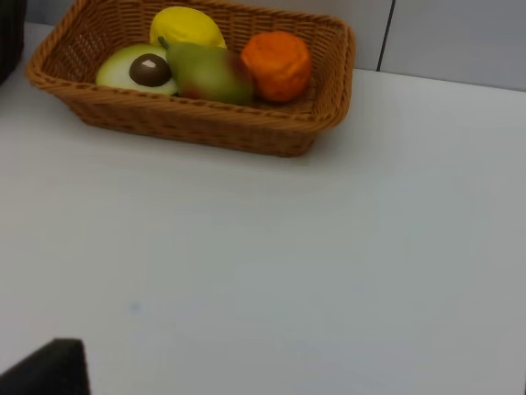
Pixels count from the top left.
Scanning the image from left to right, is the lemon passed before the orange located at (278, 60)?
yes
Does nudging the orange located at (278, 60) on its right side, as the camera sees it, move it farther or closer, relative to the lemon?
closer
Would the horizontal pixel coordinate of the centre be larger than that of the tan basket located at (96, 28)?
yes
